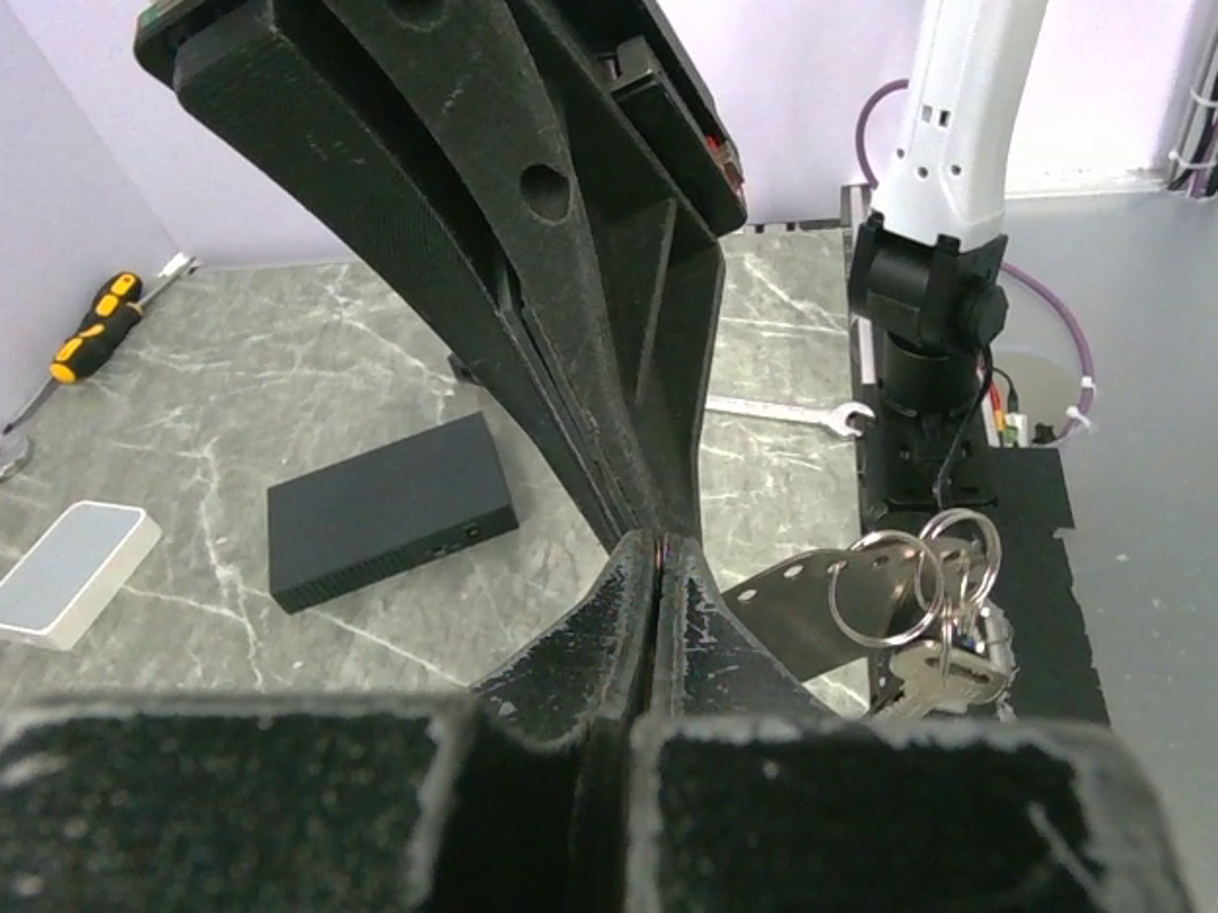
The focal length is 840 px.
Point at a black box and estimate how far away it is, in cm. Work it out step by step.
Location: (390, 509)
Edge pixels: (268, 555), (502, 469)
Size in the image = √((502 − 268)² + (555 − 469)²) = 249 px
Physical size ≈ 16.1 cm
Depth = focal length × physical size ÷ size in the image = 840 × 16.1 ÷ 249 = 54.3 cm
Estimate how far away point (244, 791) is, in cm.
3.2
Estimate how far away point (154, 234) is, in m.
0.870
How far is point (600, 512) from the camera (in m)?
0.161
